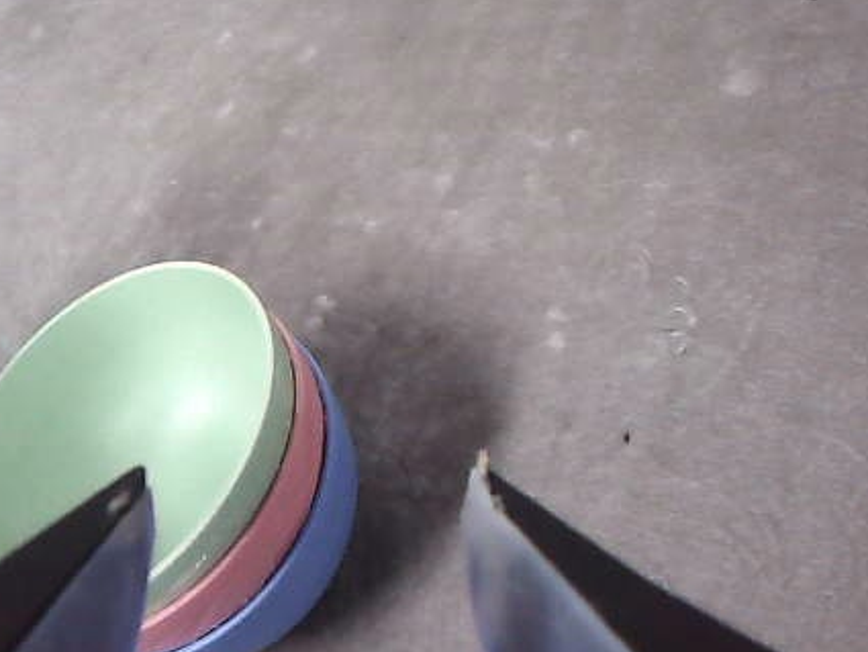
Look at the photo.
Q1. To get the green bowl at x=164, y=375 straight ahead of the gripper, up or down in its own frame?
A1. You'd move down.

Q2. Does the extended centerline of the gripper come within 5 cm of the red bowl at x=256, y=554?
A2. nope

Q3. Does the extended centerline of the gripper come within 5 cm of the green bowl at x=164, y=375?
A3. nope

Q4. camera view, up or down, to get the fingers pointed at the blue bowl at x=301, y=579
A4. Move down in the image.

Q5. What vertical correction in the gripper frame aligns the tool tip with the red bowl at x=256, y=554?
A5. Move the gripper 10.9 cm down.

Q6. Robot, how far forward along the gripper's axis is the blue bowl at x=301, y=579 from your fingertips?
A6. It's 14.1 cm.

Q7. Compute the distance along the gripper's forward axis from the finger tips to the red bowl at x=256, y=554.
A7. The red bowl at x=256, y=554 is 13.5 cm ahead.

